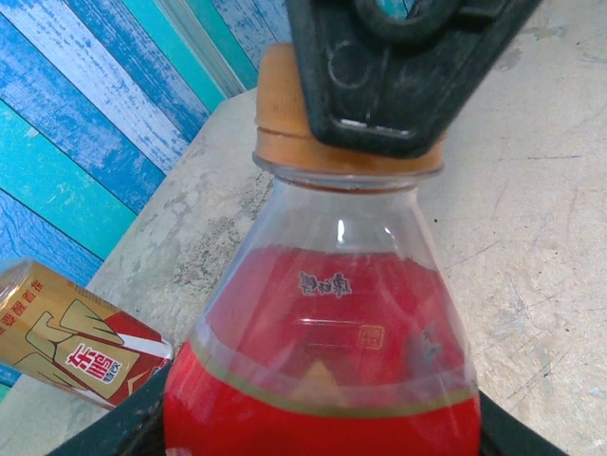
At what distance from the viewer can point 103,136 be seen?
0.589 metres

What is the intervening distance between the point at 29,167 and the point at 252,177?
310 mm

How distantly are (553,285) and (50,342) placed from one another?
317 mm

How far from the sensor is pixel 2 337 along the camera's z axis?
0.231m

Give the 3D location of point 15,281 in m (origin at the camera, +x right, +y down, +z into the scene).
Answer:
(-0.189, 0.035, 0.239)

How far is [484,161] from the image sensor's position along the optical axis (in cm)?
29.5

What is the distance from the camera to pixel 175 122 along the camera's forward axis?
70.5 centimetres

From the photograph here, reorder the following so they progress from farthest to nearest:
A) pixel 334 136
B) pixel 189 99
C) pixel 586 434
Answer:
pixel 189 99
pixel 586 434
pixel 334 136

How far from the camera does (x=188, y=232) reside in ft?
1.549

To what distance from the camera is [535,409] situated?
0.173 m

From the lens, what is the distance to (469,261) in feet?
0.795

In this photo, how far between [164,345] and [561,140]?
0.355 meters

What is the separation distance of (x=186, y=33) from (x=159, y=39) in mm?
61

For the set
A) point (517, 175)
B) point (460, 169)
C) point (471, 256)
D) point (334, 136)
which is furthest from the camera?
point (460, 169)

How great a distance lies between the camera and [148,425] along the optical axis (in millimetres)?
56

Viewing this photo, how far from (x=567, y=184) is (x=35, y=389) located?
0.545 meters

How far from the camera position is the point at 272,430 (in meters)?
0.050

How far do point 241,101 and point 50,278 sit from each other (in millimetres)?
547

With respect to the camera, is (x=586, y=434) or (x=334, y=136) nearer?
(x=334, y=136)

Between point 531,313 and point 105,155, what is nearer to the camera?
point 531,313

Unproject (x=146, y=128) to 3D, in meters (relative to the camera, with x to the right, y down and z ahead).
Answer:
(-0.281, -0.176, 0.653)

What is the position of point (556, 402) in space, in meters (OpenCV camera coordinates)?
(0.118, 0.081, 0.171)

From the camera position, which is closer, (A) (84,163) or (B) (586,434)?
(B) (586,434)
